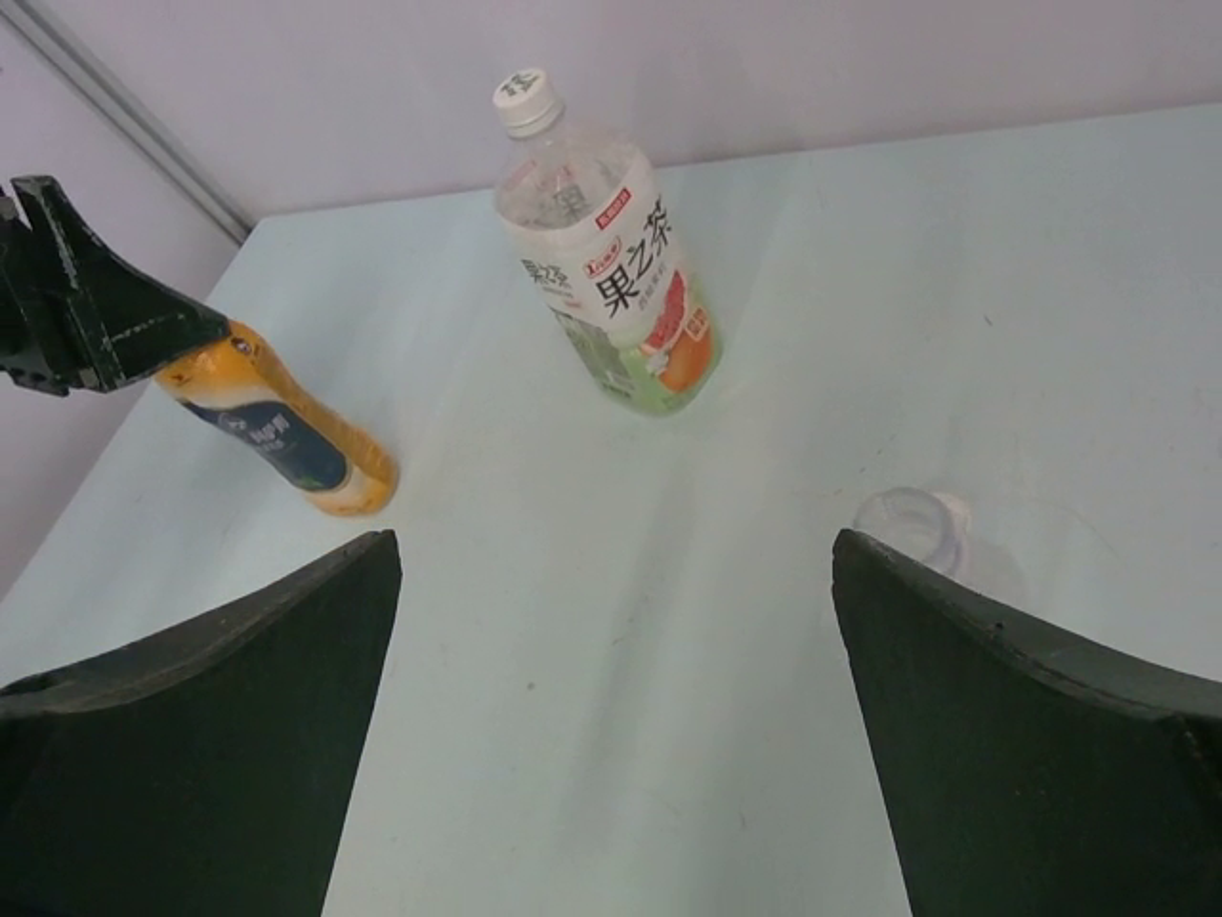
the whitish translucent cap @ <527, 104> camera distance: 351 mm.
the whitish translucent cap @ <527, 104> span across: 28 mm.
